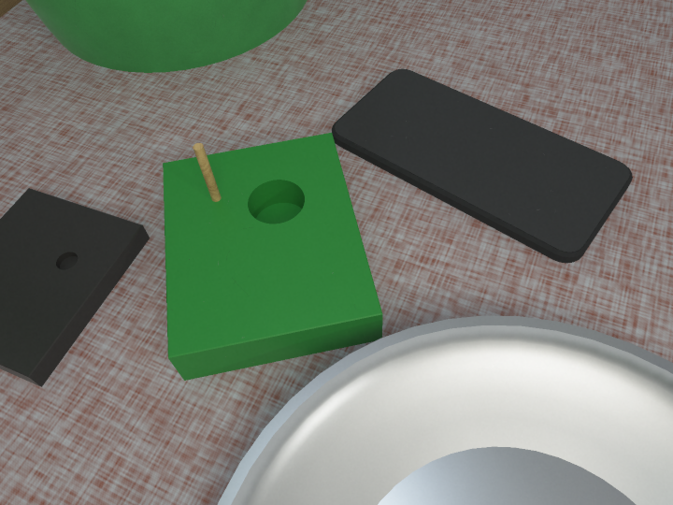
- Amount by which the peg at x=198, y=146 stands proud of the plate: 3.6cm
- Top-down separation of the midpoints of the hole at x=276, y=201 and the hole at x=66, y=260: 10.8cm
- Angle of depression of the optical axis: 55°
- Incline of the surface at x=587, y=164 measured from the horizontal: 0°
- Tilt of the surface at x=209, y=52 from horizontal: 77°
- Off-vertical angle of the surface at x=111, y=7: 7°
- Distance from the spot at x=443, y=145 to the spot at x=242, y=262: 13.5cm
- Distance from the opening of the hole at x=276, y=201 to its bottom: 1.8cm
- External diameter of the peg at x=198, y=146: 0.5cm
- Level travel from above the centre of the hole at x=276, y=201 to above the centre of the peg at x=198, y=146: 3.1cm
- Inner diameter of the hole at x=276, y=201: 2.8cm
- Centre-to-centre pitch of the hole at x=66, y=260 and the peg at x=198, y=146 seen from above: 8.0cm
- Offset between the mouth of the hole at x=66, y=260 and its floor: 0.4cm
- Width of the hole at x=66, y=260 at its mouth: 1.1cm
